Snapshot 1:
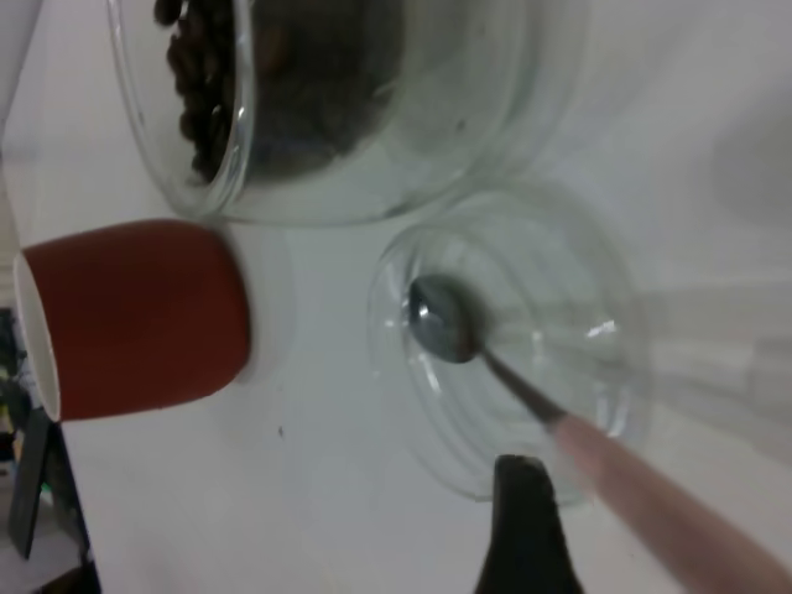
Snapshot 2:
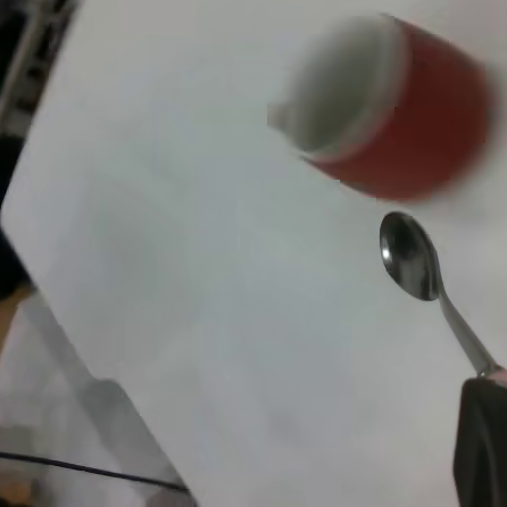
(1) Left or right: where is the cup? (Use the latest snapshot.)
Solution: right
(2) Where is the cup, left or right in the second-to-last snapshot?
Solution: left
